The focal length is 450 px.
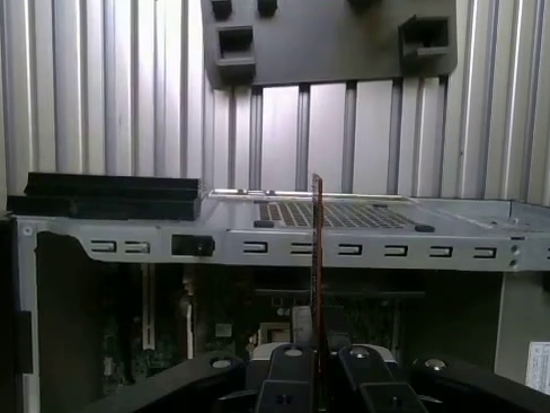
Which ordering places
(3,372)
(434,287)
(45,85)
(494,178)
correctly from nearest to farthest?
1. (3,372)
2. (434,287)
3. (45,85)
4. (494,178)

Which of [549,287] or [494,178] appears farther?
[494,178]

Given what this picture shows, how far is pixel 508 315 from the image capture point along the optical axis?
0.769 feet

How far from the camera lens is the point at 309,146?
37.0 centimetres

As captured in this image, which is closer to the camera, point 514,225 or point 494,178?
point 514,225

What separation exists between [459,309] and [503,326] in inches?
1.79

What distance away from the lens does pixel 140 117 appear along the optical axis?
1.178ft

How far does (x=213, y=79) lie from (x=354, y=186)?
14.6 centimetres

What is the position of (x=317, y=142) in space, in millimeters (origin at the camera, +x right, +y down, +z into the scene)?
(35, -53, 370)

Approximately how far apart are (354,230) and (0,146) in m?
0.299

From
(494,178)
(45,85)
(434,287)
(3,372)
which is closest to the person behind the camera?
(3,372)

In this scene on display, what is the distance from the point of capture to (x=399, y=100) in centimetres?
36.9

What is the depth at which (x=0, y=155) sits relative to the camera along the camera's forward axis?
1.172 ft

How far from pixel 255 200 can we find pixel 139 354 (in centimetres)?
17.1

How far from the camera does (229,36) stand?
33.1 cm

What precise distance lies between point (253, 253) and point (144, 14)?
0.243 metres

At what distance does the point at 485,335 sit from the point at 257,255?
14.2 centimetres

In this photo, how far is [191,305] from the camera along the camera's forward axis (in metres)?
0.304

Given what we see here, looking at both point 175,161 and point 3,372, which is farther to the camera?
point 175,161

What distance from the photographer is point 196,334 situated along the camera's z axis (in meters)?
0.304

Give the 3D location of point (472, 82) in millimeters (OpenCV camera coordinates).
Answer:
(167, -104, 370)

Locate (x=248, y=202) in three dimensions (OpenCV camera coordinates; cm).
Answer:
(-1.8, -0.3, 30.3)

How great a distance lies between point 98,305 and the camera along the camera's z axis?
35.4 centimetres
